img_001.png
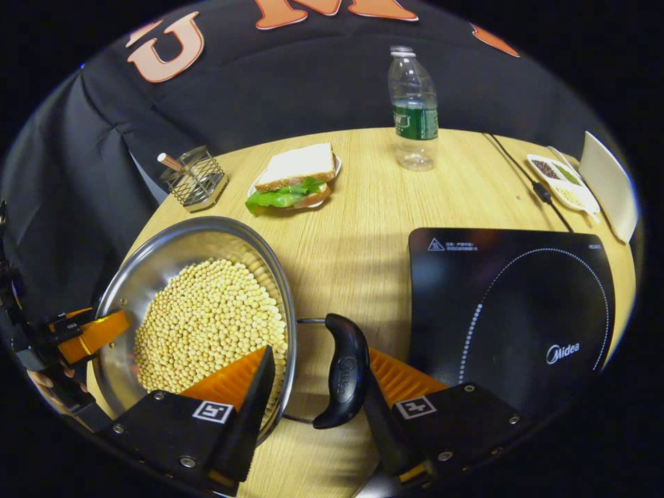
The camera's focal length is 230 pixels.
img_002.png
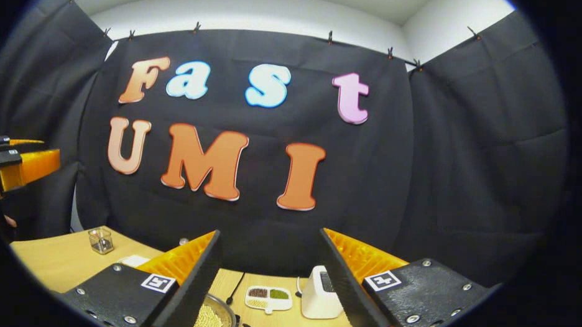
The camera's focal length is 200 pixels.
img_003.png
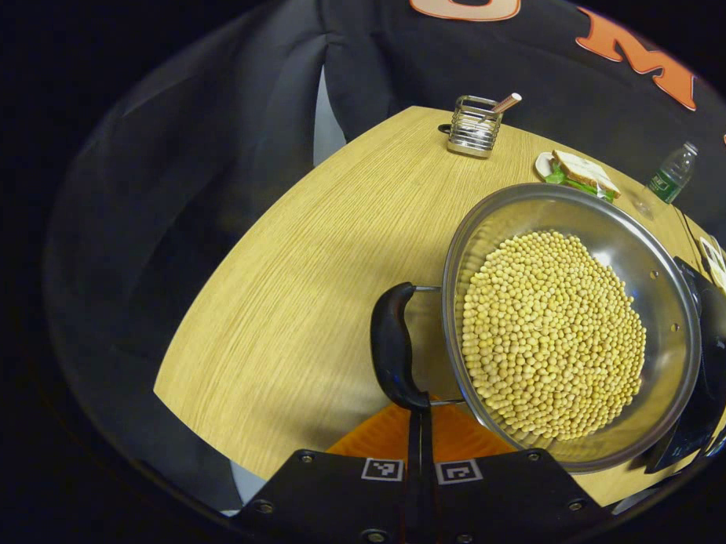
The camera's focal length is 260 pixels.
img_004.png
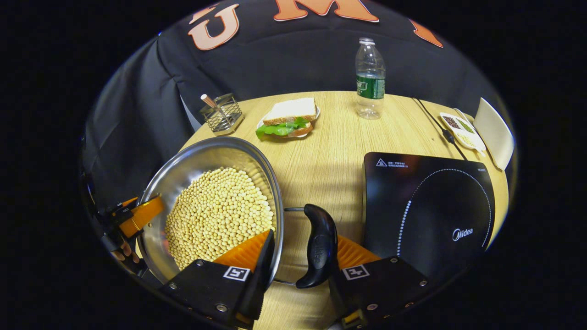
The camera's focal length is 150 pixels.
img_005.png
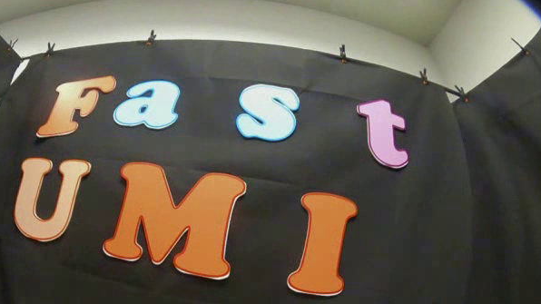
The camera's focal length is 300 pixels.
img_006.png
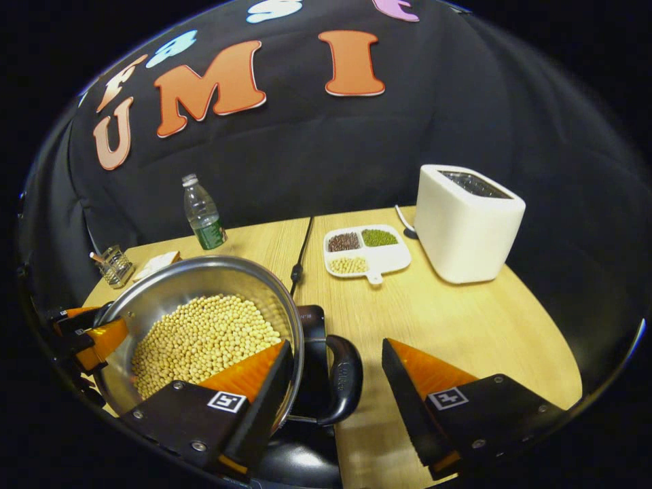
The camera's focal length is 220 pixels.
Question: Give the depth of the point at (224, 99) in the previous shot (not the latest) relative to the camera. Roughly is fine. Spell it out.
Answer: ninety-one centimetres

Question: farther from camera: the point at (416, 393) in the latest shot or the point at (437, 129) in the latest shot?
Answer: the point at (437, 129) in the latest shot

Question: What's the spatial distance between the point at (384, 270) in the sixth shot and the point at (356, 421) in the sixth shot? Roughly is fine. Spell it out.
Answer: twenty-six centimetres

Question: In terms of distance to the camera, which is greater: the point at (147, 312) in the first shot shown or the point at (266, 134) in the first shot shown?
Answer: the point at (266, 134) in the first shot shown

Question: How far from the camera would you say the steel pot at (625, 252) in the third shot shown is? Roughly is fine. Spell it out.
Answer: fifteen centimetres

